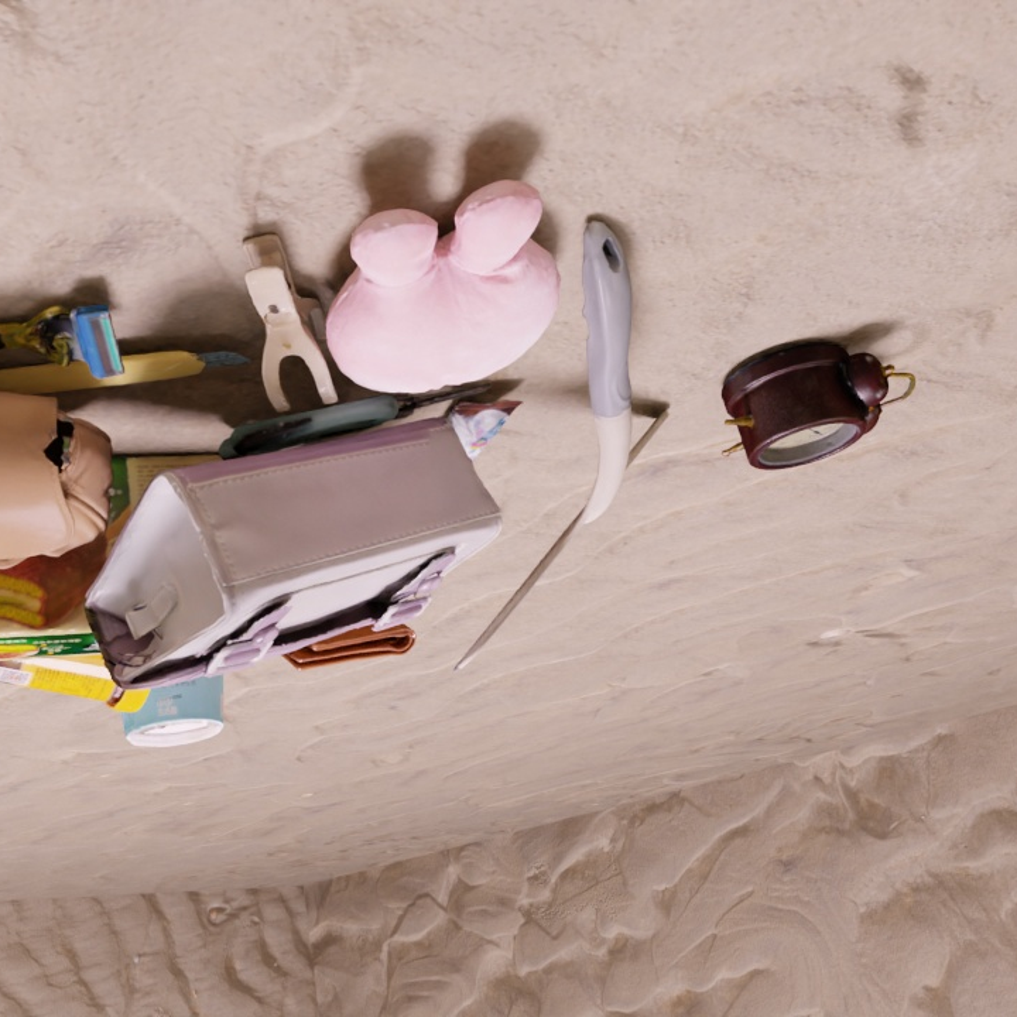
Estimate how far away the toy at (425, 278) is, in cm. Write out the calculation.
Edges: (327, 308), (557, 306)
Physical size ≈ 11.2 cm
Size in the image = √((557 − 327)² + (308 − 306)²) = 230 px
Focal length ≈ 1300 px
Depth = focal length × physical size ÷ size in the image = 1300 × 11.2 ÷ 230 = 63.3 cm
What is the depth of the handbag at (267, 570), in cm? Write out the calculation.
Edges: (85, 612), (498, 504)
Physical size ≈ 24.0 cm
Size in the image = √((498 − 85)² + (612 − 504)²) = 427 px
Depth = focal length × physical size ÷ size in the image = 1300 × 24.0 ÷ 427 = 73.1 cm
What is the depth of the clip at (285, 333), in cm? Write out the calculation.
Edges: (255, 235), (288, 411)
Physical size ≈ 9.2 cm
Size in the image = √((288 − 255)² + (411 − 235)²) = 179 px
Depth = focal length × physical size ÷ size in the image = 1300 × 9.2 ÷ 179 = 66.8 cm
